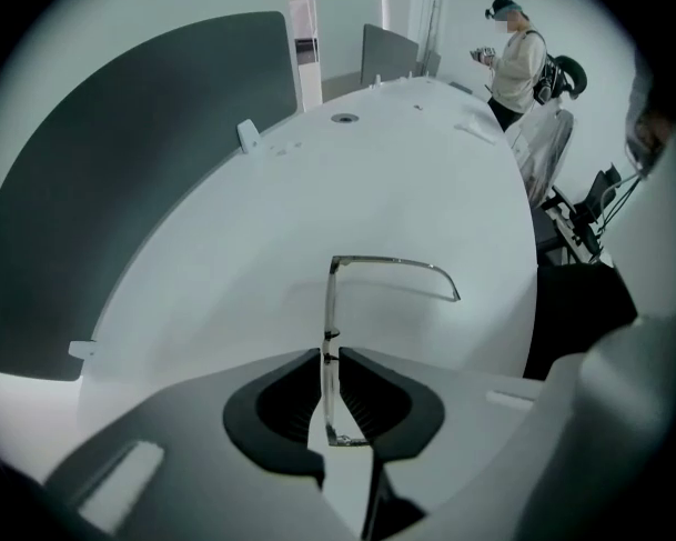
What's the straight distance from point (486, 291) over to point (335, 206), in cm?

roughly 23.0 cm

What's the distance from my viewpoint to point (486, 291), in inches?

roughly 7.0 in

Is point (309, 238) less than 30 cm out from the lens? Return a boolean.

true

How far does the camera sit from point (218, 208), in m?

roughly 0.213 m

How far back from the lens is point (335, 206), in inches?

roughly 8.5 in

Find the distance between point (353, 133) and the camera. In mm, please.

roughly 291 mm

